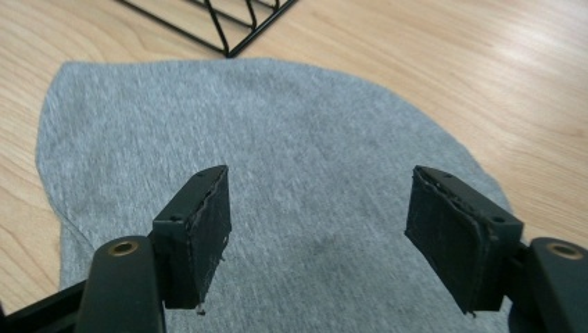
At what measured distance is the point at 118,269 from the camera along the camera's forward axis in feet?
0.185

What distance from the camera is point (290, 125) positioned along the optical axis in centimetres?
17.3

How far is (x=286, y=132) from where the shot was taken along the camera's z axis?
0.171m

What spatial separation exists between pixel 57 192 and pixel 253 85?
0.370 feet

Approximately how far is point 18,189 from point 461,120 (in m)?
0.252

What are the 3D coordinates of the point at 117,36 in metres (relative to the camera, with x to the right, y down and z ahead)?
(-0.116, -0.086, 0.198)

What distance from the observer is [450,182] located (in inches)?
3.28

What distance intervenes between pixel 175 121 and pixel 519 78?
252 mm

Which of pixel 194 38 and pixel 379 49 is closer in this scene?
pixel 194 38

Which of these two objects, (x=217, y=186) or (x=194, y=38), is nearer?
(x=217, y=186)

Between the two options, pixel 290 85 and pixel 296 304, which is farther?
pixel 290 85

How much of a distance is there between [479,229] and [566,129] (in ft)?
0.688

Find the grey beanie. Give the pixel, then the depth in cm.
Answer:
[278, 139], 16.8 cm

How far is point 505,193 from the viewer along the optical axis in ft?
0.574

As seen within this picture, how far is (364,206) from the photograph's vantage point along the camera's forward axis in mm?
155

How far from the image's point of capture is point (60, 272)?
0.124 metres

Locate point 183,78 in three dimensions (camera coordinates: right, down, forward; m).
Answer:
(-0.066, -0.053, 0.180)

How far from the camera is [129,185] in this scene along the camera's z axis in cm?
14.5
